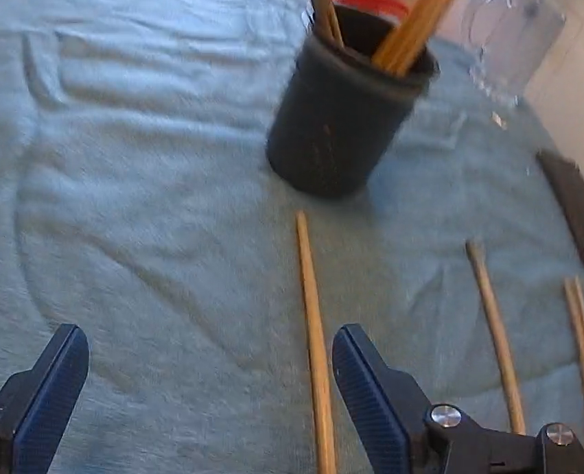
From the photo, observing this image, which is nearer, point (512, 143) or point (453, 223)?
point (453, 223)

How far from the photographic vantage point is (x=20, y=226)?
18.6 cm

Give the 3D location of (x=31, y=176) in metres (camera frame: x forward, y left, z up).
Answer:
(0.205, 0.146, 0.034)

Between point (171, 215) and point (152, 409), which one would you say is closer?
point (152, 409)

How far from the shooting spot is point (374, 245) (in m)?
0.262

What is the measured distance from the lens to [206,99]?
292mm

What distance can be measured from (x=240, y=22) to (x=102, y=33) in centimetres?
14.1

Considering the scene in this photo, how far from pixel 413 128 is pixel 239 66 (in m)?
0.162

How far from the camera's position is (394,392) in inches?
3.52

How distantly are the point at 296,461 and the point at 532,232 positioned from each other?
28.9 cm

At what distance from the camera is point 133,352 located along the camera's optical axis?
17.4cm

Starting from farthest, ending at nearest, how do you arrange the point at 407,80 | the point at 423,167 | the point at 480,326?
the point at 423,167 > the point at 480,326 > the point at 407,80

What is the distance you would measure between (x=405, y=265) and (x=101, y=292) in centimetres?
17.9

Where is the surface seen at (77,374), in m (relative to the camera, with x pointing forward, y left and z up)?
(0.098, 0.056, -0.038)

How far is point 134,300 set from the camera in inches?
7.40

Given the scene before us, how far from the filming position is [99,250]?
0.196 meters

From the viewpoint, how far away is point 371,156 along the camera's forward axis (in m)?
0.247

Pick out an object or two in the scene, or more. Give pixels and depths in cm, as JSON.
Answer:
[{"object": "dark round holder", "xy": [346, 114], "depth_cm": 21.7}, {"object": "blue-green cloth", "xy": [78, 189], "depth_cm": 21.1}]
